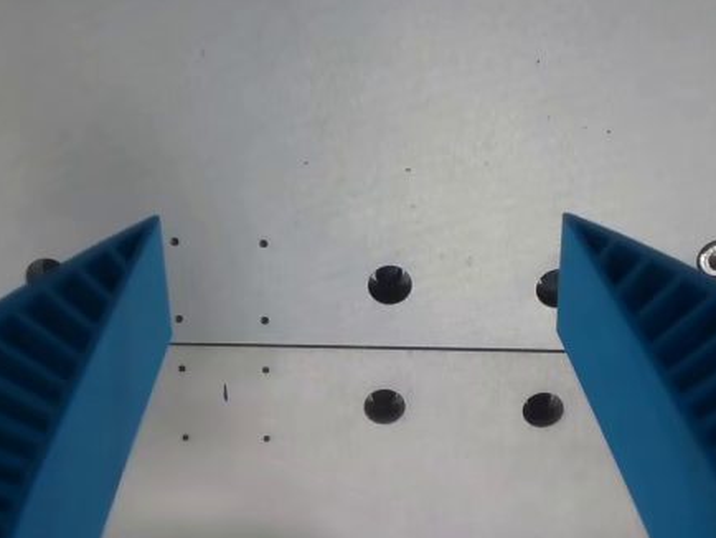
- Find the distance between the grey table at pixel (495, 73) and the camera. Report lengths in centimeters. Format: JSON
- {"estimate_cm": 37.2}
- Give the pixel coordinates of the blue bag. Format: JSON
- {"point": null}
